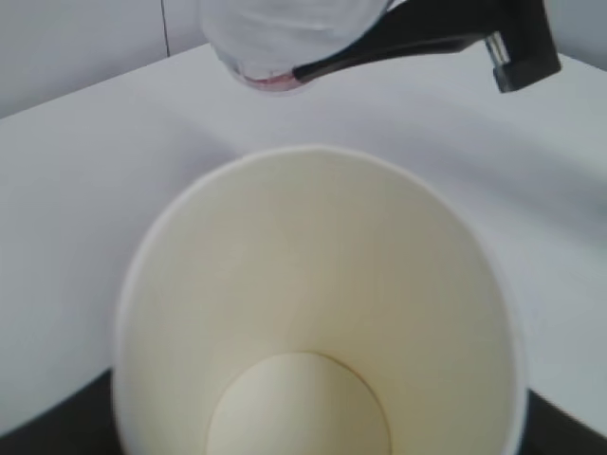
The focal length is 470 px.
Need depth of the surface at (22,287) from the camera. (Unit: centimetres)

26.8

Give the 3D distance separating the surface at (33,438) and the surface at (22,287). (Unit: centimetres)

24.0

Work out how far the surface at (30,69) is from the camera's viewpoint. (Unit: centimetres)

41.3

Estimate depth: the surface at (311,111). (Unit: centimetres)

47.1

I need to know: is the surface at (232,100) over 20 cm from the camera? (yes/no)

yes

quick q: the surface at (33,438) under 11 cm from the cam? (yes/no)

yes

